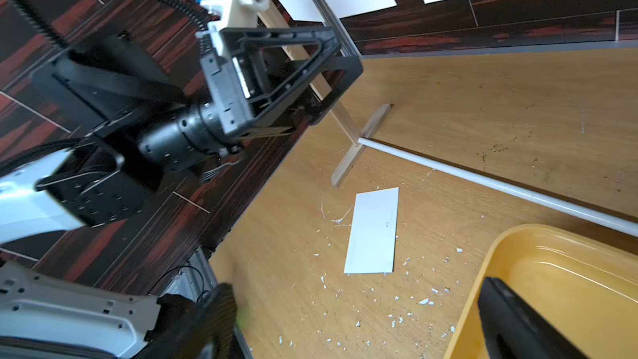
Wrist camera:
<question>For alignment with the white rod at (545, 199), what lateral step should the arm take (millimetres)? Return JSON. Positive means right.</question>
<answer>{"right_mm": 250}</answer>
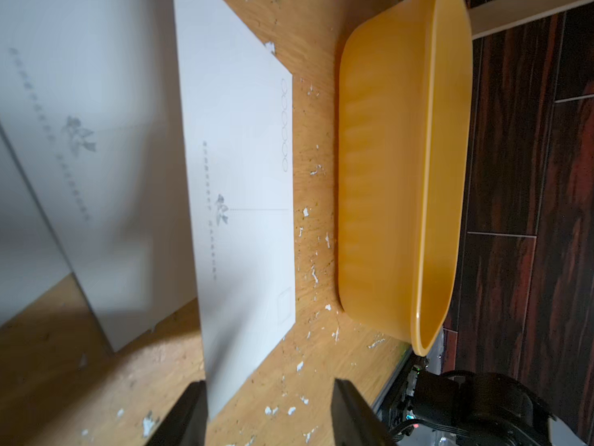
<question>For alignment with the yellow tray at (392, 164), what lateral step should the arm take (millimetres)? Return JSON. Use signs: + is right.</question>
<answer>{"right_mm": 80}</answer>
